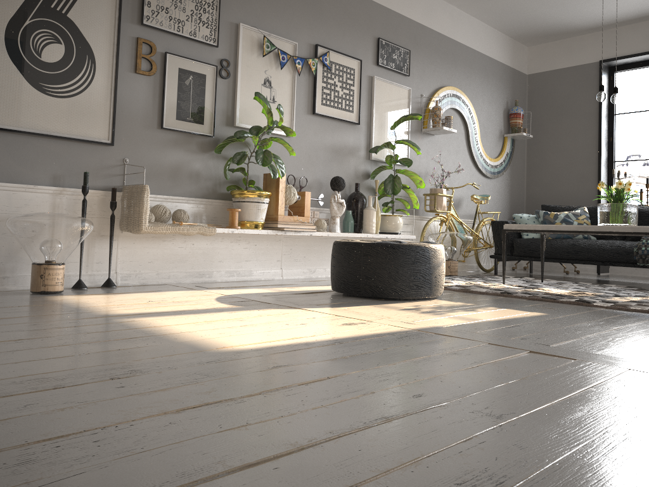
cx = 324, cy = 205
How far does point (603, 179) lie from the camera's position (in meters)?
6.84

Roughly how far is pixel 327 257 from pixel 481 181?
8.86 feet

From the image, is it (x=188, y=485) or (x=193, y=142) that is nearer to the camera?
(x=188, y=485)

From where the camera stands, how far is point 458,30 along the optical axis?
642cm

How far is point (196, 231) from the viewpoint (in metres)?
3.64

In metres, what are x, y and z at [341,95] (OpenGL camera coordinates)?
(0.16, 0.98, -5.03)

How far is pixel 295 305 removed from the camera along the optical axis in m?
2.92

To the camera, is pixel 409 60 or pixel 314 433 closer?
pixel 314 433

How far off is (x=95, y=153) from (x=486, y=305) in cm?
254

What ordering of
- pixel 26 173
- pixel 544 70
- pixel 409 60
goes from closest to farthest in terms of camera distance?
pixel 26 173, pixel 409 60, pixel 544 70

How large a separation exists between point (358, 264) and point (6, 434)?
2459mm

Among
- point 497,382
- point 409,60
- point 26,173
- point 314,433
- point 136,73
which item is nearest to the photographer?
point 314,433

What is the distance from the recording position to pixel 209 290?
346cm

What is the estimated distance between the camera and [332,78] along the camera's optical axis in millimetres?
4949

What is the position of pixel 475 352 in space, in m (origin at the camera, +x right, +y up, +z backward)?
(0.51, -0.50, -1.88)

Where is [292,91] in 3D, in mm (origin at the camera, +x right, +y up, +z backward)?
(-264, 935, -4618)

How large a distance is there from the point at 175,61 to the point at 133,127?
57cm

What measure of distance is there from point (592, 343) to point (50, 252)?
103 inches

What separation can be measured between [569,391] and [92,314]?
1.87 metres

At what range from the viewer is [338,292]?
348cm

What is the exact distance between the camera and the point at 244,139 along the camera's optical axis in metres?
4.06

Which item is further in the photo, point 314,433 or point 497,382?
point 497,382

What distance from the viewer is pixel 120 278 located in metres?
3.59
